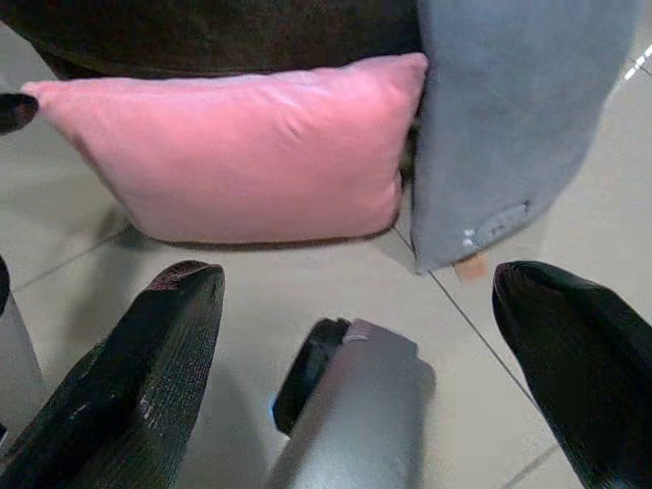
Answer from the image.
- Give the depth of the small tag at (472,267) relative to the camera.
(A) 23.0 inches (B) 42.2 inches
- A
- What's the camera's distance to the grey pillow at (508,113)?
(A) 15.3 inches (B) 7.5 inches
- A
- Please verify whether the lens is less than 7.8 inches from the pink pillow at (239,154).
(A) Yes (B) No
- B
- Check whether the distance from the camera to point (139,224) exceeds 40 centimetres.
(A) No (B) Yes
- B
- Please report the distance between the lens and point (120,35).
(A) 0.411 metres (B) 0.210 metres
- A
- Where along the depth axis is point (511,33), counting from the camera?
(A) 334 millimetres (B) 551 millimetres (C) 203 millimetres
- A
